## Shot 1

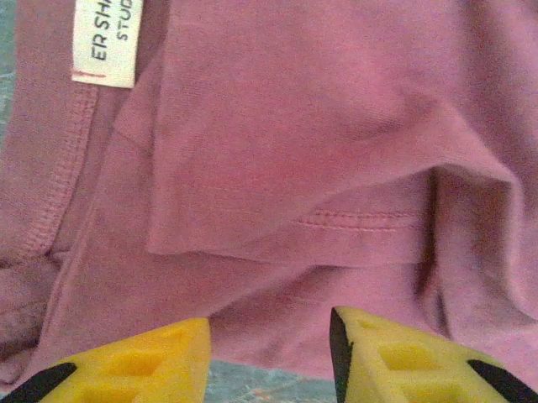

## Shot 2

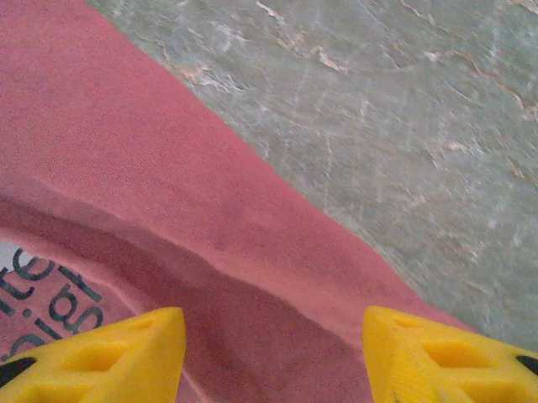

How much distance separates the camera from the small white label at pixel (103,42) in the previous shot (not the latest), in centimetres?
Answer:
Around 9.2 cm.
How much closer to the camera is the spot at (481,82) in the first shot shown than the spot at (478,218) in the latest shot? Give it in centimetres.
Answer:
3.2 cm.
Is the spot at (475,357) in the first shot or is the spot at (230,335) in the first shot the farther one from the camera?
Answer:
The spot at (230,335) in the first shot.
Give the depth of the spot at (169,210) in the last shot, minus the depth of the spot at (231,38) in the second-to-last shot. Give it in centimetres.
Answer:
2.8 cm.
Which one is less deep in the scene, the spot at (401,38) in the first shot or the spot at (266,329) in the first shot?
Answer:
The spot at (401,38) in the first shot.
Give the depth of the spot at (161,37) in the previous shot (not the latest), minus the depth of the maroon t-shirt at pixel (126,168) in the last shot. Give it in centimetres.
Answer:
-2.3 cm.
